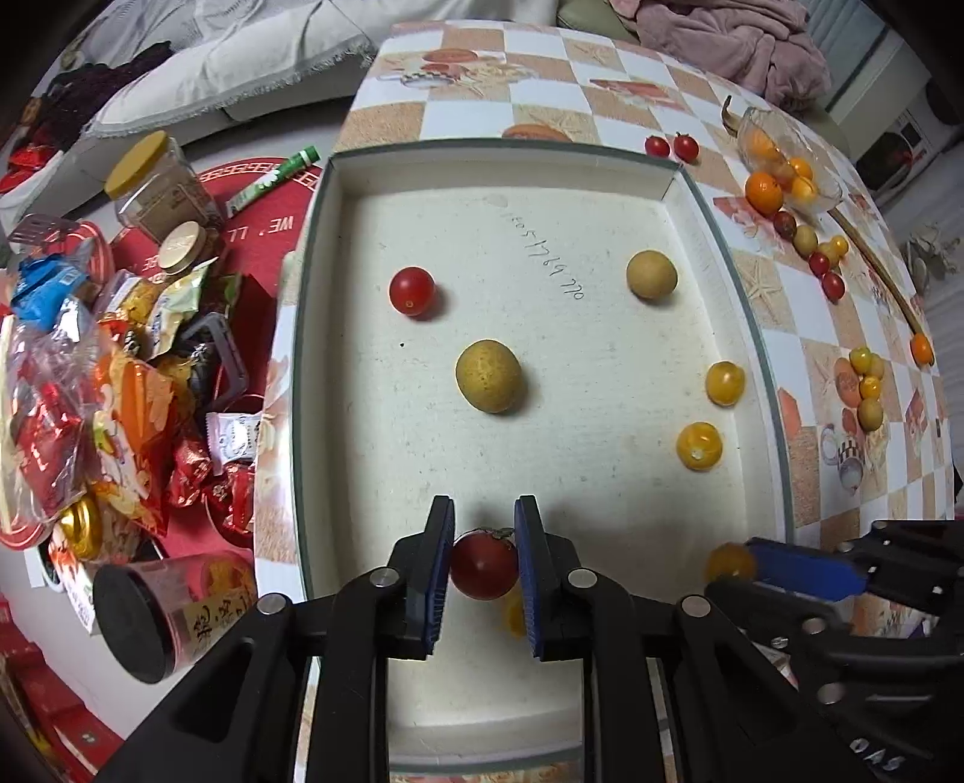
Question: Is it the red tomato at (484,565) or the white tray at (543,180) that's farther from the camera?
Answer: the white tray

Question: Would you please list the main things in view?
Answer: Grippers, shallow box, small round fruits, wrapped snacks, jars, tablecloth, sofa

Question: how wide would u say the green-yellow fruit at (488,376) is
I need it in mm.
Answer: 27 millimeters

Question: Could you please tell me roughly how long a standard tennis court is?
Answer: A standard tennis court is about 23.8 metres (78 feet) long.

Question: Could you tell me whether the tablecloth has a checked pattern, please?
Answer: Yes, it does.

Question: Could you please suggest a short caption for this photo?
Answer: Robot gripper sorting small fruits

